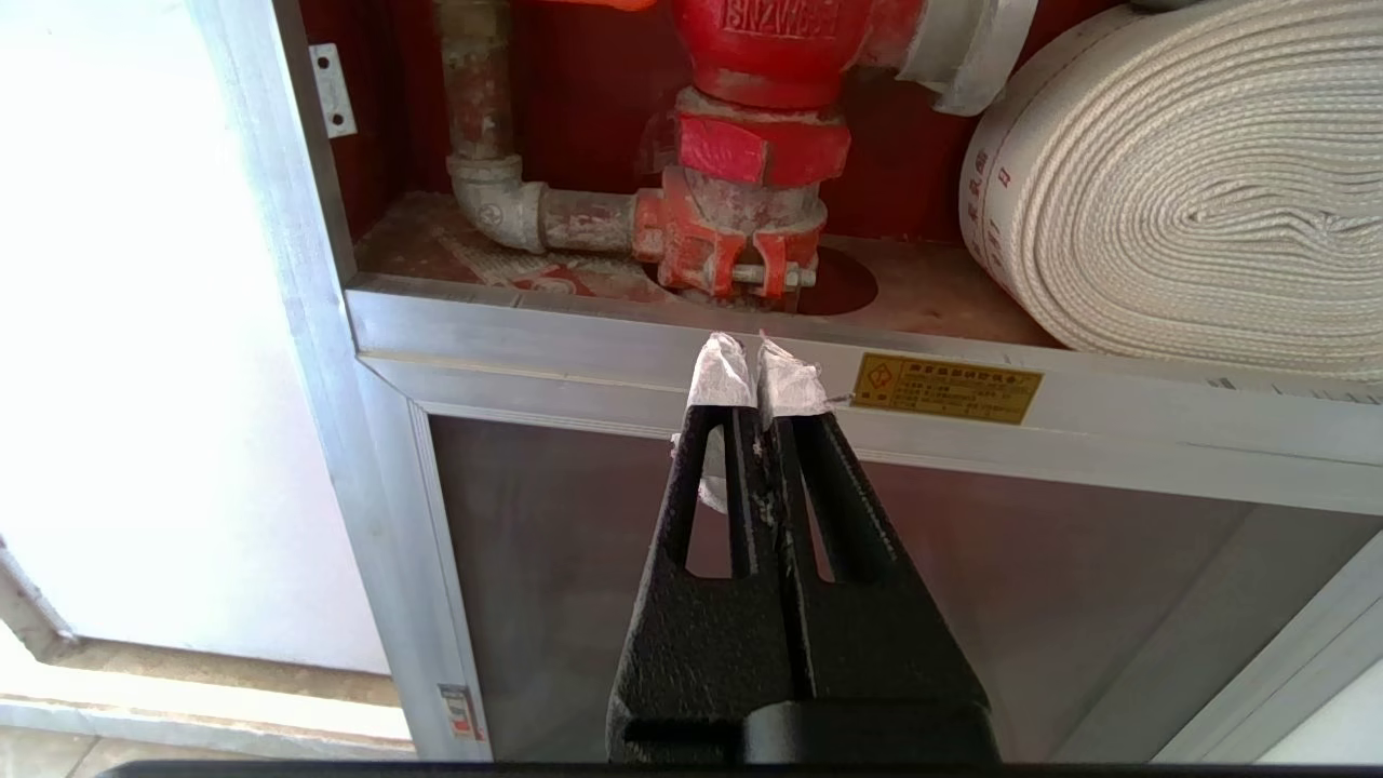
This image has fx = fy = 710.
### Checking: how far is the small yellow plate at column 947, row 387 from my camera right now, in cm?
35 centimeters

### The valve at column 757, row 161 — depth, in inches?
13 inches

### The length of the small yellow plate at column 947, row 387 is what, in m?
0.09 meters

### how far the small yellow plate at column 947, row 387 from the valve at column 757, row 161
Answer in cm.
14 centimeters

